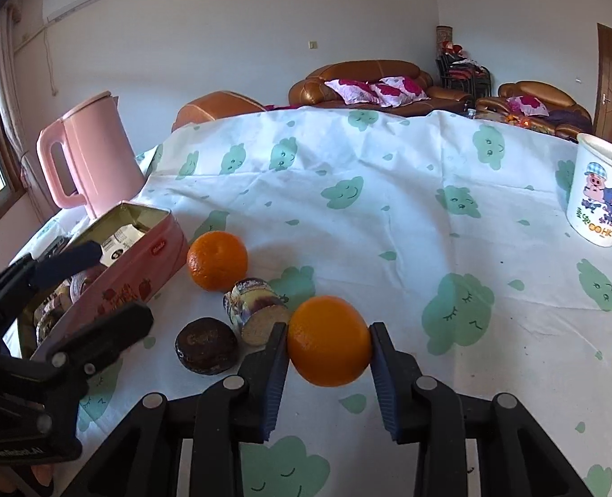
Distance from point (341, 334) to point (335, 465) in inches?
Answer: 3 in.
So how far away from us is point (341, 334) in this picture in inches?
Answer: 4 in.
What's the 3D distance point (155, 131) to point (203, 40) in inches?
Answer: 37 in.
How far away does point (155, 131) sit from the point where this was shot in inches?
Answer: 79 in.
Point (203, 40) is how far from the camera in inches?
Answer: 71 in.
Point (335, 465) or point (487, 232), farther from camera?
Answer: Point (487, 232).
Give the depth of point (182, 384) relative to the camera. (in inches)
Answer: 6 in.
Say the depth of point (401, 101). (in inches)
Answer: 92 in.
